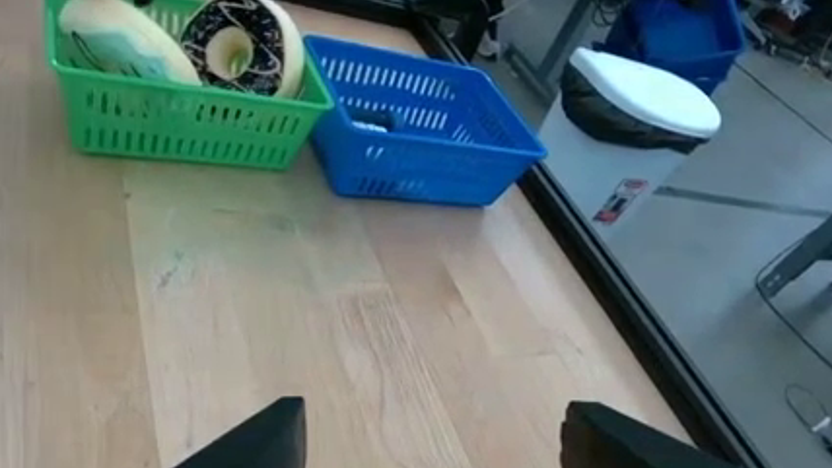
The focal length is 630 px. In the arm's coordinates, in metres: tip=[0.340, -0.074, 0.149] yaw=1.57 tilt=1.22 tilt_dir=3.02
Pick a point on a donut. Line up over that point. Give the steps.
Donut: pixel (240, 35)
Where the gripper would land: below the picture
Offset right in the picture ≈ -0.074 m
Offset up in the picture ≈ 0.324 m
Picture right, in the arm's axes = (cos(yaw), sin(yaw)) = (cos(1.57), sin(1.57)) = (0.001, 1.000)
Picture up, in the arm's axes = (-sin(yaw), cos(yaw)) = (-1.000, 0.001)
Move = offset right × picture right + offset up × picture up = -0.074 × (0.001, 1.000) + 0.324 × (-1.000, 0.001) = (-0.324, -0.074) m
Target = tip + move = (0.340, -0.074) + (-0.324, -0.074) = (0.016, -0.148) m
Distance to move = √((-0.324)² + (-0.074)²) = 0.332 m
Lined up already (within 0.02 m)? 0.332 ≥ 0.02, so no
